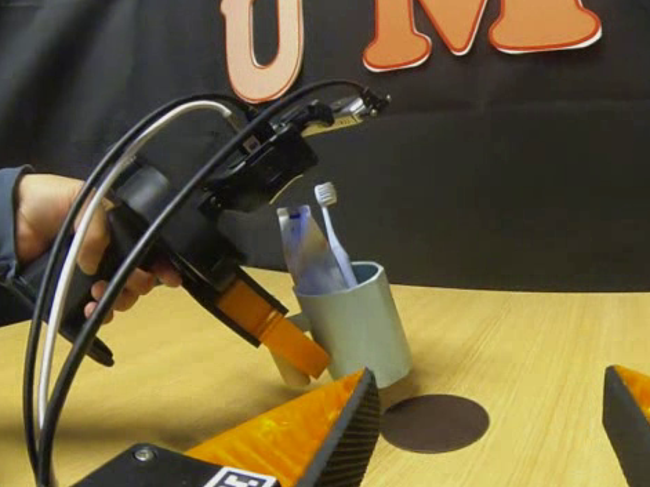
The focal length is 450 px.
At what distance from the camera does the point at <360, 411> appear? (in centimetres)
13.8cm
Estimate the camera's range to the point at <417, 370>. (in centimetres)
46.6cm
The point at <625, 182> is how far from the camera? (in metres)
0.482m
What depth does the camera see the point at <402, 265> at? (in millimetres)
780mm
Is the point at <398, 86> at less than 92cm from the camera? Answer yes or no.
Yes
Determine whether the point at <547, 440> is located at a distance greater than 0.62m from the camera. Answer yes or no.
No
